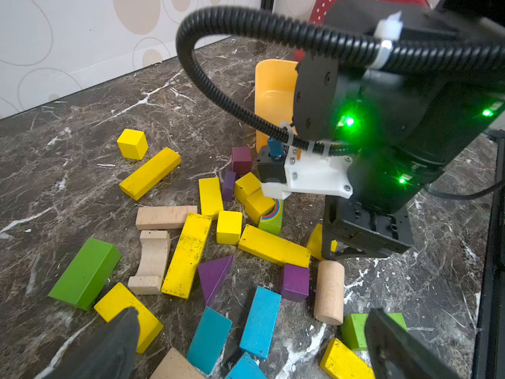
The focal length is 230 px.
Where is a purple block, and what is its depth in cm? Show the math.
Pixel: (294, 277)
Edges: (279, 281), (309, 284)
Span in the image = √((309 − 279)² + (284 − 281)²) = 30 px
Real span ≈ 3.3 cm
Depth = focal length × real span / span in the image = 230 × 3.3 / 30 = 25.3 cm
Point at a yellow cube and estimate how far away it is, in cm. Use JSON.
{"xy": [132, 141], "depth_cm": 34.0}
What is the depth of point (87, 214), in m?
0.30
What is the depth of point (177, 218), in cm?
29.6
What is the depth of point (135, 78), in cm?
48.5
